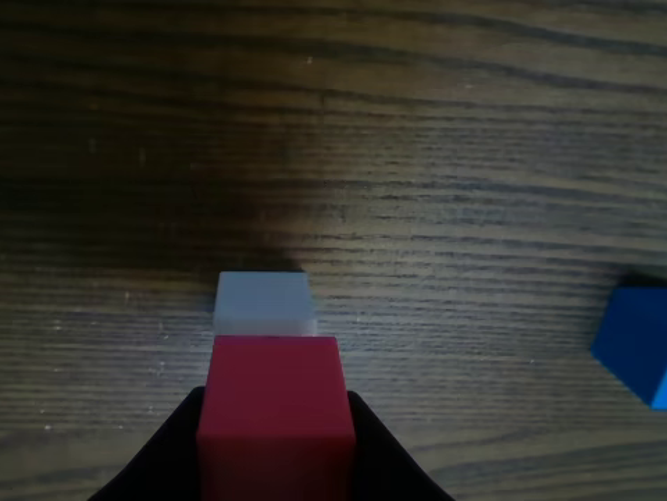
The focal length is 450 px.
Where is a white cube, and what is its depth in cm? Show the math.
Position in the image: (267, 301)
Endpoints: (216, 303), (314, 303)
Span in the image = 314 − 216 = 98 px
Real span ≈ 2.5 cm
Distance = focal length × real span ÷ span in the image = 450 × 2.5 ÷ 98 = 11.5 cm
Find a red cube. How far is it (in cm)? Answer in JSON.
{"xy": [275, 375], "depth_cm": 8.2}
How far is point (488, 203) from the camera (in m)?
0.129
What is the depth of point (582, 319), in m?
0.145
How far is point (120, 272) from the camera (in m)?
0.133
